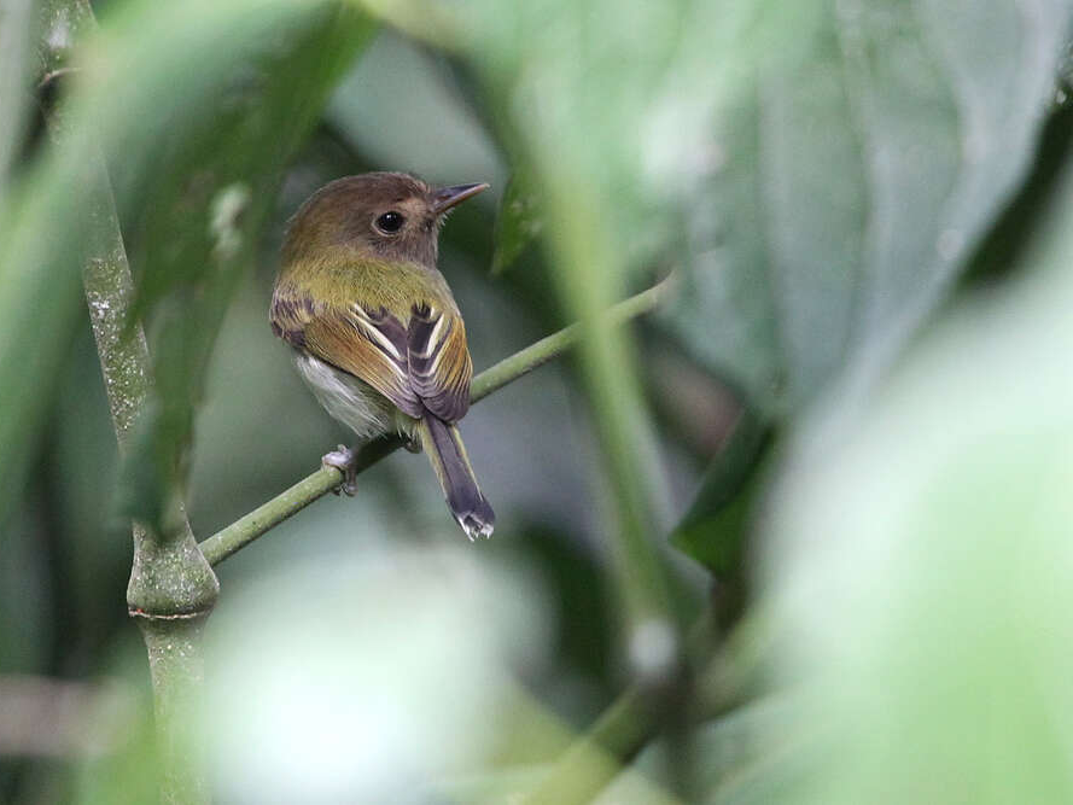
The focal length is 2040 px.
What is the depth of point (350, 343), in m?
0.374
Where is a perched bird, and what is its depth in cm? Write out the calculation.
Location: (383, 324)
Edge pixels: (338, 180), (473, 541)
Size in the image = √((473 - 338)² + (541 - 180)²) = 385 px
Real size ≈ 7.1 cm
Distance = focal length · real size / size in the image = 2040 · 7.1 / 385 = 37.6 cm
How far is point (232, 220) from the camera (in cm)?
19.8
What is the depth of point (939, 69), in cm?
17.6
